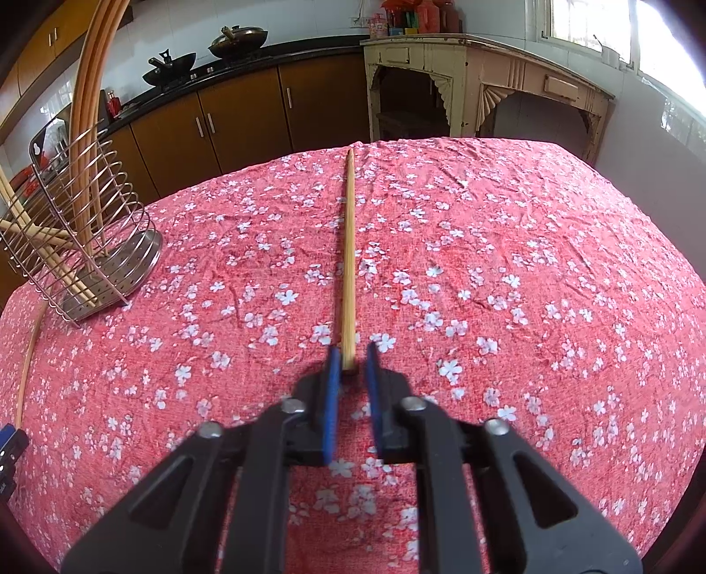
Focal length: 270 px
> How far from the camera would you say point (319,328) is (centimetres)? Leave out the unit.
14.2
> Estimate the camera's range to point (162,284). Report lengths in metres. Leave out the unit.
0.174
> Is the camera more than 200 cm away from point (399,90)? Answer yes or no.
No
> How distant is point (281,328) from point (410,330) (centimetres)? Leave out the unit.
6.9
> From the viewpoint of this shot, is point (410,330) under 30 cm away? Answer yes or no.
Yes
